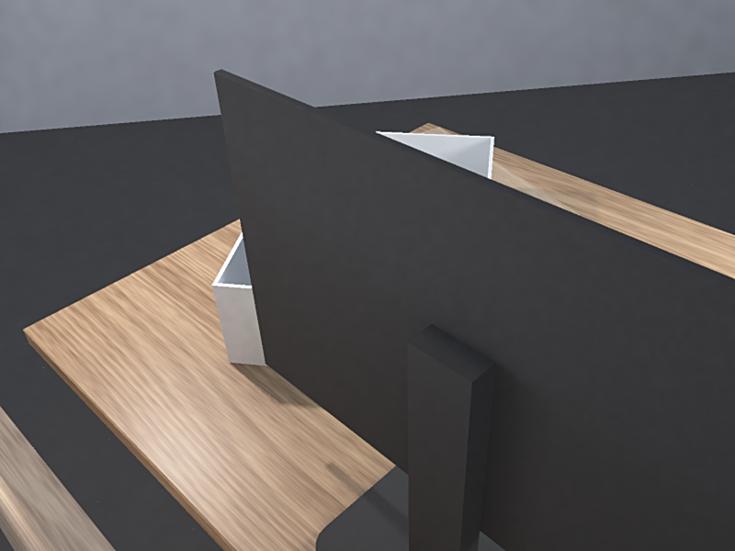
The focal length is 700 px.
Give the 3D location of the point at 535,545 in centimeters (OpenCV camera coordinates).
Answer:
(12.4, 20.0, 52.2)

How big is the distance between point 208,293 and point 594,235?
27.92 inches

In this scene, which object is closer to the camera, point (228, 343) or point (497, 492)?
point (497, 492)

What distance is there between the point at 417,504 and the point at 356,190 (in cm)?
26.5

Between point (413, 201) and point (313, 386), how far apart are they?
28.9 cm

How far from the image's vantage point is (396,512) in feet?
2.22

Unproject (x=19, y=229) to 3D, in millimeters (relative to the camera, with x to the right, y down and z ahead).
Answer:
(-1270, -169, 2570)

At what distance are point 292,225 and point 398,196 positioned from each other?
0.456 feet

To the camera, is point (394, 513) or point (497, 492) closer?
point (497, 492)

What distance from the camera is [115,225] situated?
8.412 feet

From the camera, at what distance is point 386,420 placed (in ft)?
1.97

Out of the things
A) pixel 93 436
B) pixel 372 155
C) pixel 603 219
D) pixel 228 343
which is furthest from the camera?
pixel 93 436

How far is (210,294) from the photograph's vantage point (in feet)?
3.20

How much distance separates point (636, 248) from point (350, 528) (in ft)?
1.44

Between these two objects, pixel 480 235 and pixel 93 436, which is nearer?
pixel 480 235

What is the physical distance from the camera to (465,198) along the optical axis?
1.339ft

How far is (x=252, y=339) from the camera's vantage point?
83.2cm

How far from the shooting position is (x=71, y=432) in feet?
5.88

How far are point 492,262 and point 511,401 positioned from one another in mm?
105

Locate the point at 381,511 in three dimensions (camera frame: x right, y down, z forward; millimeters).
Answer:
(14, 228, 678)

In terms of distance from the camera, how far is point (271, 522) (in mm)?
685

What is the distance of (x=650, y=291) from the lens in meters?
0.34

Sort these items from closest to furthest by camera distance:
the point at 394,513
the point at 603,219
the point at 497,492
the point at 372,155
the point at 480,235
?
the point at 480,235 → the point at 372,155 → the point at 497,492 → the point at 394,513 → the point at 603,219
